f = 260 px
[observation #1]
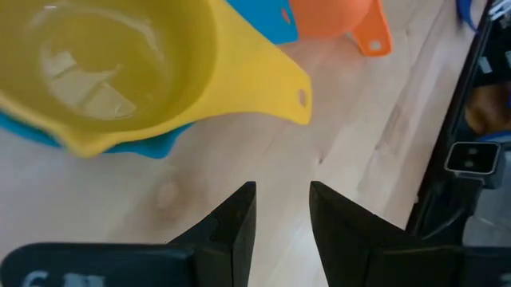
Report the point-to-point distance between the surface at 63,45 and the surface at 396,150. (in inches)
11.1 inches
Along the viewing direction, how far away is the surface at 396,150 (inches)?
10.6 inches
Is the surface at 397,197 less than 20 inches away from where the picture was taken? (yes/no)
yes
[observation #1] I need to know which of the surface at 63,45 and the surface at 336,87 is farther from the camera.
the surface at 336,87
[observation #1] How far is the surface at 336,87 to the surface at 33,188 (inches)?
8.3 inches
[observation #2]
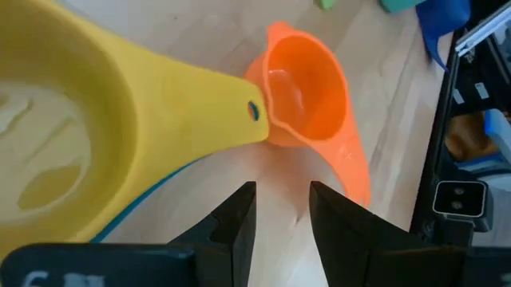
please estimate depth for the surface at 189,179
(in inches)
5.7 inches
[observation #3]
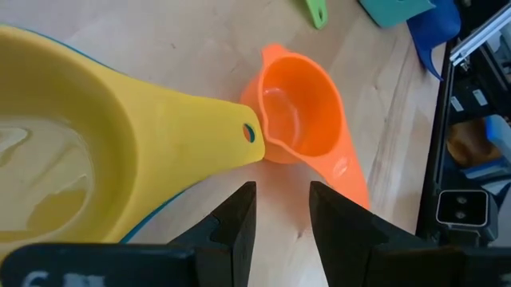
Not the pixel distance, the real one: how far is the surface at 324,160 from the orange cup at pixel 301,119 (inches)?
2.0 inches
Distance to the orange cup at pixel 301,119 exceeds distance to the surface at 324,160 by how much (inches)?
1.6 inches
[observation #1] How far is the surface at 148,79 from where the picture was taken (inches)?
5.0 inches
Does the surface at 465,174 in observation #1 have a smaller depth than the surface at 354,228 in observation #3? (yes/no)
no
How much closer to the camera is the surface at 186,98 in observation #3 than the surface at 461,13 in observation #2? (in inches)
10.1 inches
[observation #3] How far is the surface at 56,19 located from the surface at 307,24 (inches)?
7.9 inches
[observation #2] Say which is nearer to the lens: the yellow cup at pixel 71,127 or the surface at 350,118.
the yellow cup at pixel 71,127
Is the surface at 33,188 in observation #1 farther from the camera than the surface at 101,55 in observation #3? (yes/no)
no
